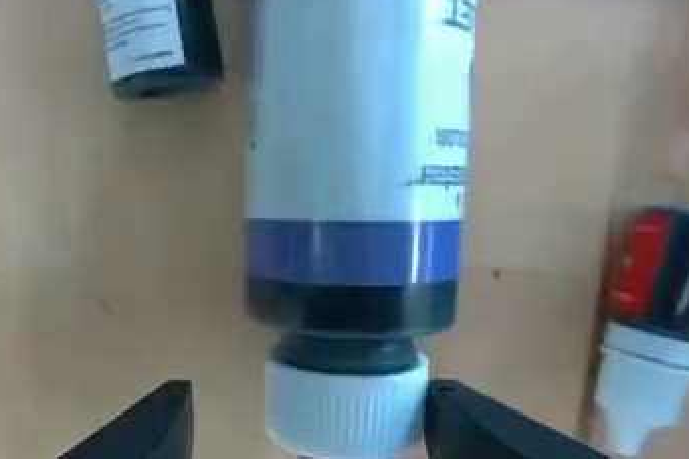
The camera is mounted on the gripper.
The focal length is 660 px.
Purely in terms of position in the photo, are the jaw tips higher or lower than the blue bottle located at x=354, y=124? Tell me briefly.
The jaw tips are lower in the photo.
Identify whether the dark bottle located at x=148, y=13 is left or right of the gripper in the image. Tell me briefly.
Left, judging by the image.
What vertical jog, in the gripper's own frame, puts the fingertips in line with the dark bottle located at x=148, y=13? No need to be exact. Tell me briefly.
Looks like 6 cm up.
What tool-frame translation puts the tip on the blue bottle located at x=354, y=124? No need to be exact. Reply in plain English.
0 cm to the right, 5 cm up and 0 cm back, gripper frame.
